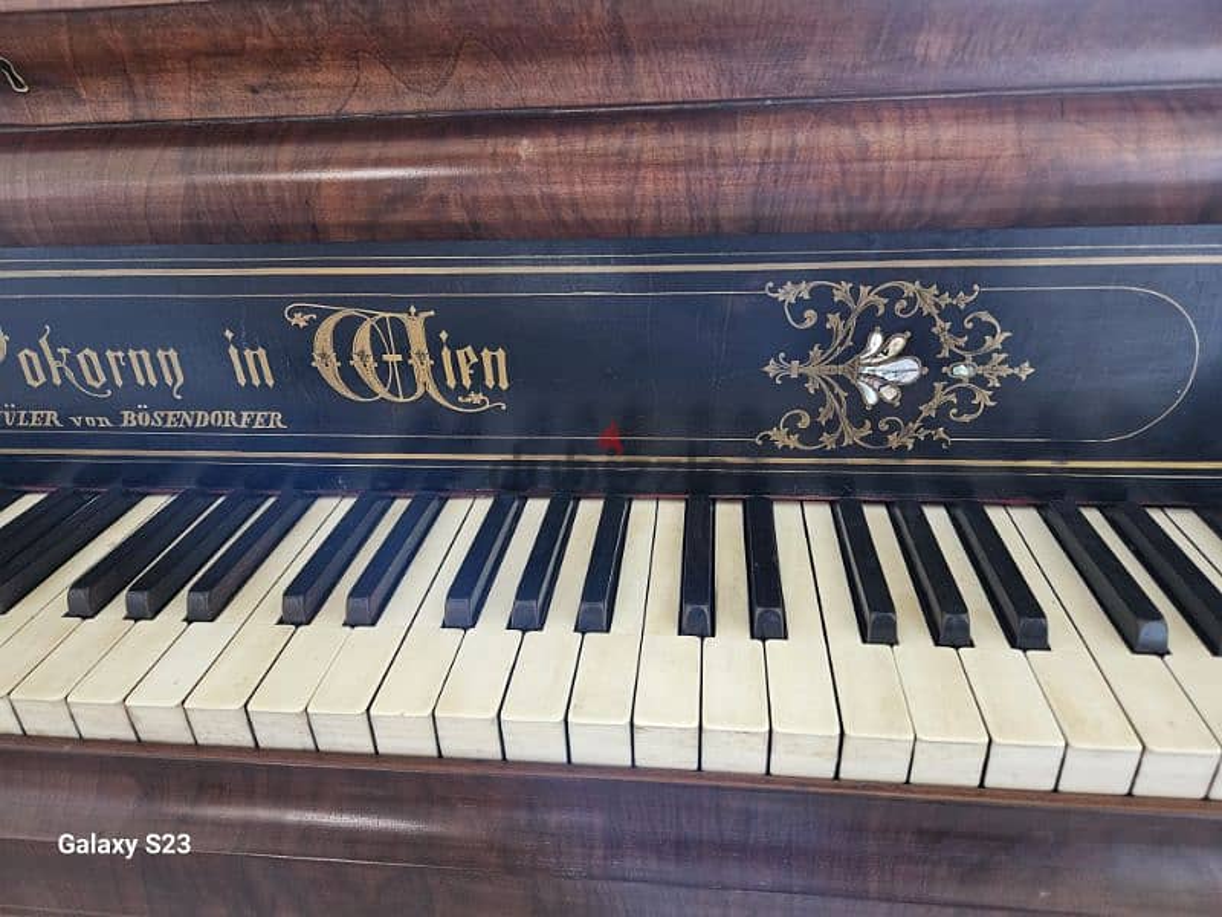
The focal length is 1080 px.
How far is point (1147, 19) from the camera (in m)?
0.408
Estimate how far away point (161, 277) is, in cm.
50.6
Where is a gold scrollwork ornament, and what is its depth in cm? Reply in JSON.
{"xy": [886, 366], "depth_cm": 48.5}
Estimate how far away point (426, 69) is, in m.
0.444
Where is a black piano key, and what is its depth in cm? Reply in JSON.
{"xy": [1108, 580], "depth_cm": 44.5}
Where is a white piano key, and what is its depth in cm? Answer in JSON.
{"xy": [929, 677], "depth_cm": 40.9}
